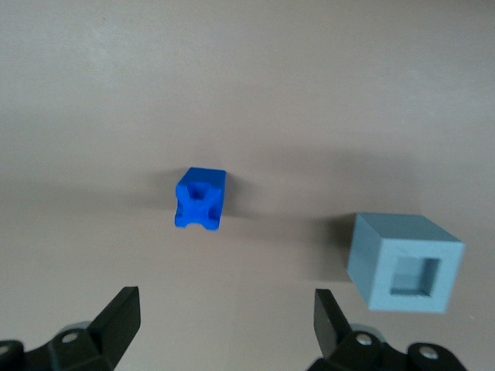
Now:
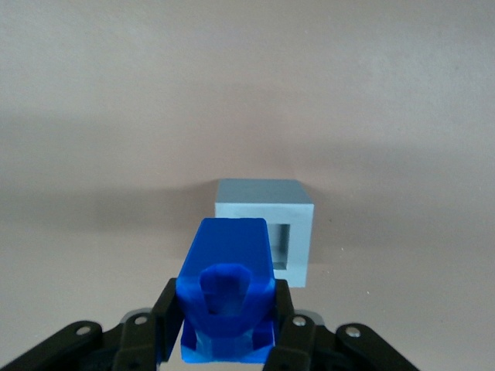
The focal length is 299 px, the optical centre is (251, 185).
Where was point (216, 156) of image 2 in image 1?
[357, 193]
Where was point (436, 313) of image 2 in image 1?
out of view
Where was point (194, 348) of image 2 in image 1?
moved
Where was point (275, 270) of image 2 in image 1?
[421, 297]
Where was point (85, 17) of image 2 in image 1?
[266, 75]
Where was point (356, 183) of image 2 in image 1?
[474, 220]
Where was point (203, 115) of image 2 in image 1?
[352, 158]
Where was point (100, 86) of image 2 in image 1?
[269, 132]
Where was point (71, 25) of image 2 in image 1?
[254, 81]
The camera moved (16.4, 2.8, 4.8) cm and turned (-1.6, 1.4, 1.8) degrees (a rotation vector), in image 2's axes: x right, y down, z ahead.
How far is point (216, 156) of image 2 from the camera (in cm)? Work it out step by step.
In image 1: (357, 193)
Lens distortion: small
Without the rotation = (357, 193) rotated by (1.6, -1.4, -1.8) degrees = (349, 181)
Shift in x = 349 − 216 = 133 px
Pixels from centre = 349 − 251 = 98 px
Depth = (focal length × move right − pixels from centre × move ahead) ÷ shift = (299 × 16.4 − 98 × 4.8) ÷ 133 = (4903.6 − 470.4) ÷ 133 = 4433.2 ÷ 133 = 33.3 cm
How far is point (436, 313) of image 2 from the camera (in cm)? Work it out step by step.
In image 1: out of view, so can't triangulate
Estimated depth ≈ 42.1 cm
